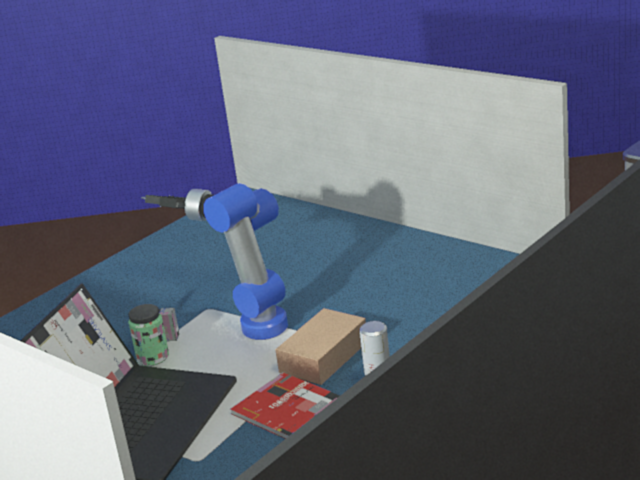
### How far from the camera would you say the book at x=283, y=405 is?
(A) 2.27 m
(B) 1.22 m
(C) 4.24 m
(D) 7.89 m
(A) 2.27 m

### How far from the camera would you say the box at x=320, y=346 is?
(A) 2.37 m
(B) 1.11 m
(A) 2.37 m

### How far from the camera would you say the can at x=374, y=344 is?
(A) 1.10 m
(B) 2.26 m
(B) 2.26 m

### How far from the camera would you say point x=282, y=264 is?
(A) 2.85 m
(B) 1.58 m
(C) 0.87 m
(A) 2.85 m

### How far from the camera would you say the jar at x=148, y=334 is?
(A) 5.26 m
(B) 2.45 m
(B) 2.45 m

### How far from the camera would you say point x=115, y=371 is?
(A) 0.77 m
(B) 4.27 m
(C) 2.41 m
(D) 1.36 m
(C) 2.41 m

